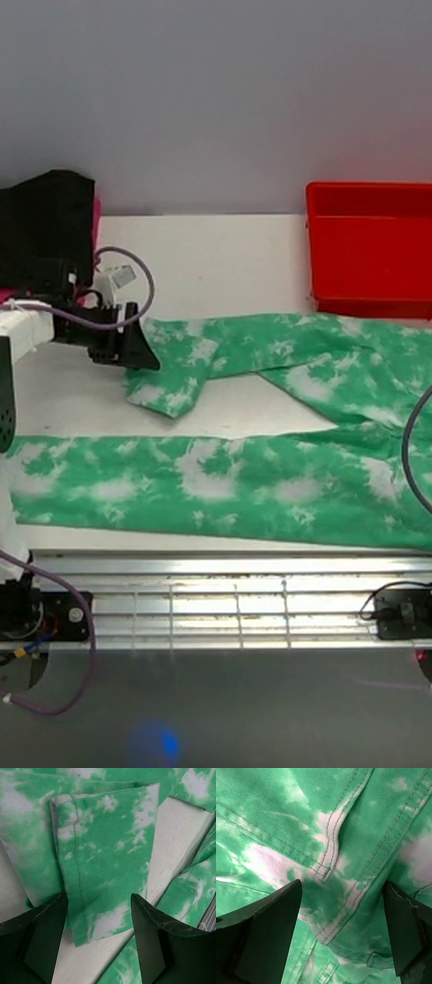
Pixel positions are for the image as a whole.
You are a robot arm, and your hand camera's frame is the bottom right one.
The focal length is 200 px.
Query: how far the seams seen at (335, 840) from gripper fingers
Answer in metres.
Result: 0.034
